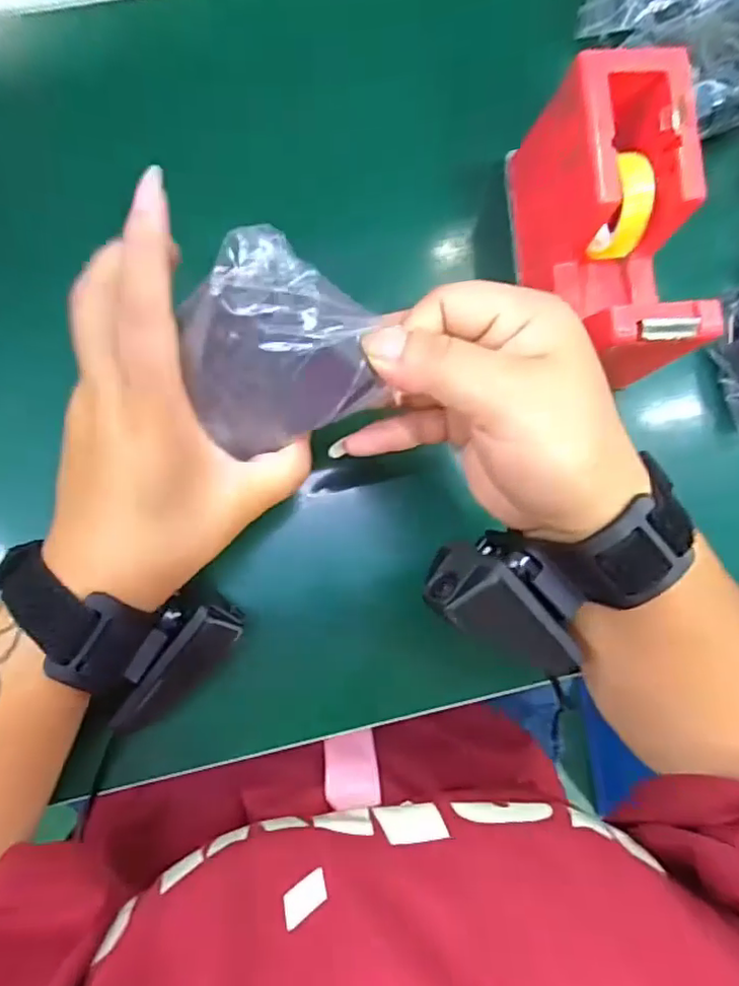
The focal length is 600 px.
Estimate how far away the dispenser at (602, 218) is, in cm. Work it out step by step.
Opposite edges: (587, 49), (631, 385)
True size: about 14.9 cm
Apparent size = sqrt((631 - 587)^2 + (385 - 49)^2) = 339 px
Depth = focal length * true size / apparent size = 600 * 14.9 / 339 = 26.4 cm
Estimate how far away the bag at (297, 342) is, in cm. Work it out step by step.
Opposite edges: (245, 226), (245, 461)
True size: about 8.4 cm
Apparent size = 461 - 226 = 235 px
Depth = focal length * true size / apparent size = 600 * 8.4 / 235 = 21.4 cm
